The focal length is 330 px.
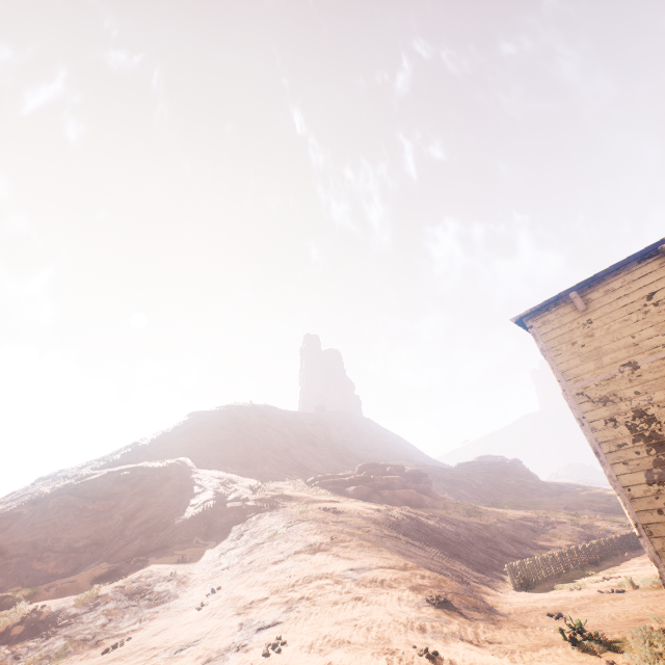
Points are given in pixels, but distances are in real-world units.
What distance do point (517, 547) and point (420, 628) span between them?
1948 centimetres

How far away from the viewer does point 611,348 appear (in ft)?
23.9

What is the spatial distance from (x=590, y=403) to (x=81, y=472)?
150ft

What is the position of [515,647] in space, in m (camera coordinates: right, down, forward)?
(4.41, 7.58, 7.99)

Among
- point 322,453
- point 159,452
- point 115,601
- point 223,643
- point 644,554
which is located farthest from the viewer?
point 322,453

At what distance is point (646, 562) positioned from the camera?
678 inches

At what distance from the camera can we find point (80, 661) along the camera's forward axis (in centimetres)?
1086

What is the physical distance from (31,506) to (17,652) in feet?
50.0

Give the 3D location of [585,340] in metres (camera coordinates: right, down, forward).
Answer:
(5.86, 0.18, 7.71)

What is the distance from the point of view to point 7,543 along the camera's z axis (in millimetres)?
20516

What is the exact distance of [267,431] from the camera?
45906 millimetres

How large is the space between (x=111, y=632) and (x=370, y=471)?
28519 millimetres

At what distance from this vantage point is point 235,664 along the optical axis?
7727 mm

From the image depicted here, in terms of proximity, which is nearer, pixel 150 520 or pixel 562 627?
pixel 562 627

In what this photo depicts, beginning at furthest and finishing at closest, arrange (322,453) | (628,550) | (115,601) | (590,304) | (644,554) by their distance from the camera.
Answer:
(322,453)
(628,550)
(644,554)
(115,601)
(590,304)

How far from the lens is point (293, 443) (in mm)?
48938

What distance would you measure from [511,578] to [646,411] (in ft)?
42.1

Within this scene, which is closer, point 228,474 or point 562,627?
point 562,627

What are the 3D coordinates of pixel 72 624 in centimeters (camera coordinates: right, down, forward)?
(-1004, 1128, 1282)

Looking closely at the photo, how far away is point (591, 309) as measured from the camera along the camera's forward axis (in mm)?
7777

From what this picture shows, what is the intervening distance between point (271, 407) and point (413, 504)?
118ft

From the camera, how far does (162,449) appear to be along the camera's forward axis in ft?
126

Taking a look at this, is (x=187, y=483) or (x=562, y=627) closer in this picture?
(x=562, y=627)
